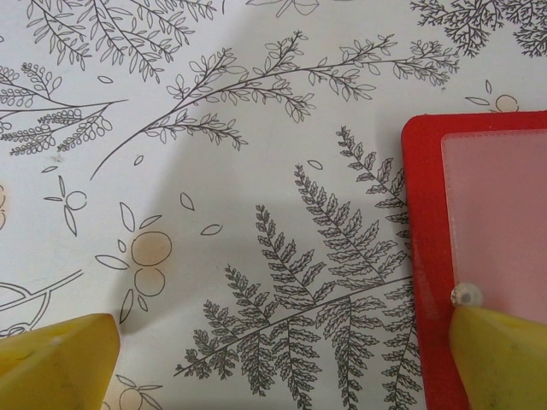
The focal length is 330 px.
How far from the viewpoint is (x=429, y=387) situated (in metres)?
0.091

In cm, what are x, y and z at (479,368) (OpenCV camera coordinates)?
(5.0, 4.0, 8.1)

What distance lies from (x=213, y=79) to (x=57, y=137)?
0.057 meters

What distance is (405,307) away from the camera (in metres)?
0.098

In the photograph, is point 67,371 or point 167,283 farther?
point 167,283

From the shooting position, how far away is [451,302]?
0.306 feet

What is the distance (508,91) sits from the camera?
0.112 meters

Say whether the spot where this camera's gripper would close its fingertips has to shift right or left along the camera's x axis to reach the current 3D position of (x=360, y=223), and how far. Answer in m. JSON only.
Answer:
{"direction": "right", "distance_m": 0.024}

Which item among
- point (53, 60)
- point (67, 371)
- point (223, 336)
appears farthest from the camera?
point (53, 60)

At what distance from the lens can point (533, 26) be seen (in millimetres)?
117

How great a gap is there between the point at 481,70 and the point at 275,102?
0.237 ft

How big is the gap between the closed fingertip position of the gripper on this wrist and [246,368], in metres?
0.016

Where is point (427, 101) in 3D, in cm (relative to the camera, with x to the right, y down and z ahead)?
(5.1, -3.5, 11.2)

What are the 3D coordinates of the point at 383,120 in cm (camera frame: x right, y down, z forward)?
(3.6, -2.9, 11.1)

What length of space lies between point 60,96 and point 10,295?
2.67 inches

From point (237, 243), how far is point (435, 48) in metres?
0.097

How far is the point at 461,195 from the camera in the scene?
0.099 m

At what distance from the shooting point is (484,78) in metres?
0.113

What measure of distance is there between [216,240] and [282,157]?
0.034m

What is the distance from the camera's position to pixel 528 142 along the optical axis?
101 millimetres

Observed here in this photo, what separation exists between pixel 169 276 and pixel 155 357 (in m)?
0.024

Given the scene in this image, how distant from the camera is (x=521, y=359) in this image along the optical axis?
67 millimetres

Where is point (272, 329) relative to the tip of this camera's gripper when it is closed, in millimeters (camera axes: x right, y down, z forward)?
(-3, 2, 4)

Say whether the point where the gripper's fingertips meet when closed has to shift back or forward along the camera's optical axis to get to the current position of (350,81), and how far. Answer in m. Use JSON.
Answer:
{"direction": "forward", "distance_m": 0.021}

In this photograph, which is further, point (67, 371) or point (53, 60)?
point (53, 60)

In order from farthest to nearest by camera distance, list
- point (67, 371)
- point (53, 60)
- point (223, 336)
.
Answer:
point (53, 60) → point (223, 336) → point (67, 371)
